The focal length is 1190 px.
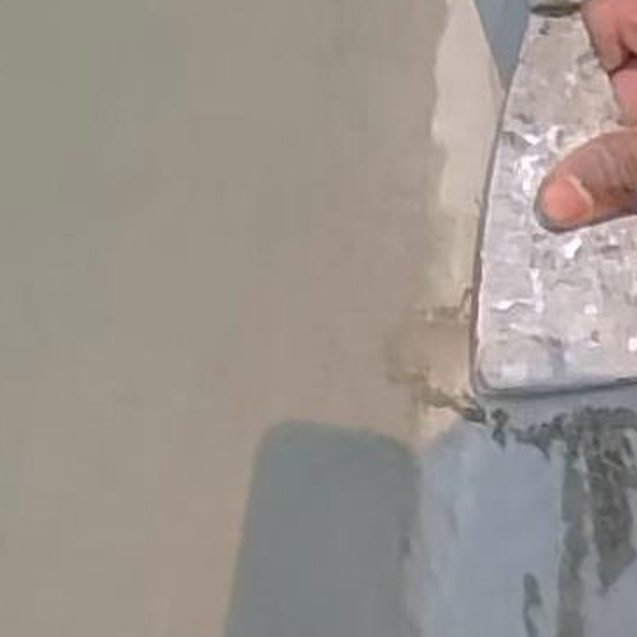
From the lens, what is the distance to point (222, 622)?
379 mm

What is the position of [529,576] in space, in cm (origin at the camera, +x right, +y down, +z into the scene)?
(6.6, 8.1, 37.5)

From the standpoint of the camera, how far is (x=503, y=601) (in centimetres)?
37.4

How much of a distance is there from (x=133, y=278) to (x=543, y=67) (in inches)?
6.09

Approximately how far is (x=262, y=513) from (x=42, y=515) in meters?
0.070

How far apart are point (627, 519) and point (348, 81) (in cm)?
17.7

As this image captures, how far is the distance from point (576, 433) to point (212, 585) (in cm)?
12.5

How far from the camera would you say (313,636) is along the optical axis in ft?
1.235

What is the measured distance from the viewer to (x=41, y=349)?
1.335 ft

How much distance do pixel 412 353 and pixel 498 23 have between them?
4.99 inches

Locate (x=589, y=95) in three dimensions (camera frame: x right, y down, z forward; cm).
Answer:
(8.6, -7.1, 37.1)

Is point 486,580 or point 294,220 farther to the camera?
point 294,220

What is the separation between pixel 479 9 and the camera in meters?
0.428

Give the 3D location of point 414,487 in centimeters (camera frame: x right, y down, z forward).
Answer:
(3.1, 5.4, 38.3)

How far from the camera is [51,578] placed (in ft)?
1.265

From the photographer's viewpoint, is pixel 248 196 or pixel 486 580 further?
pixel 248 196

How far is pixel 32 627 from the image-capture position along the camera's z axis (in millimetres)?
382

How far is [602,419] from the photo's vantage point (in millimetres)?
386

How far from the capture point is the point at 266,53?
0.421 metres

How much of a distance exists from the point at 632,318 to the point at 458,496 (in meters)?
0.080
